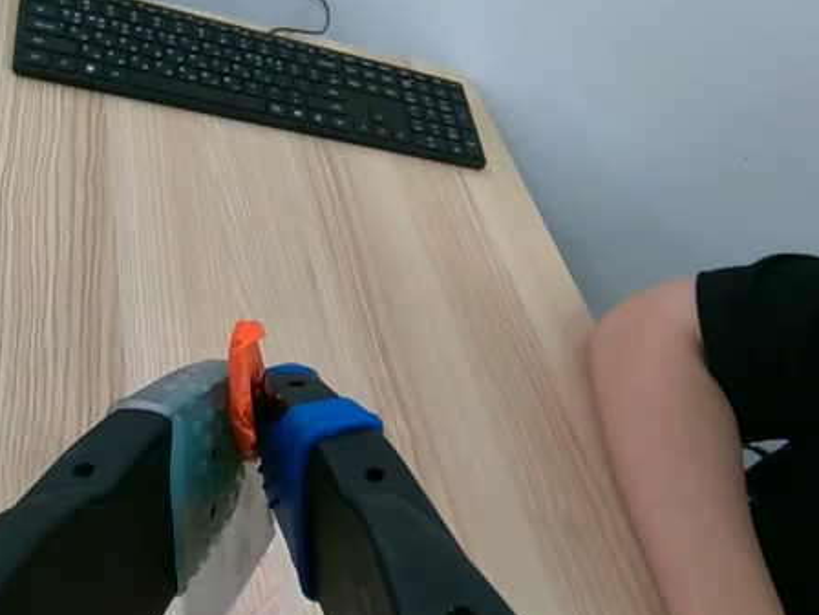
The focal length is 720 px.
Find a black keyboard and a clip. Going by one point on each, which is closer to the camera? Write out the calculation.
Black keyboard: at (245, 66), depth ~ 60.8 cm
Clip: at (245, 387), depth ~ 12.7 cm
Comparison: 12.7 < 60.8
Closer to the camera: clip
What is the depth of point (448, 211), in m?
0.616
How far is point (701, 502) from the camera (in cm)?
44.5
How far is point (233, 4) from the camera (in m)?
0.837
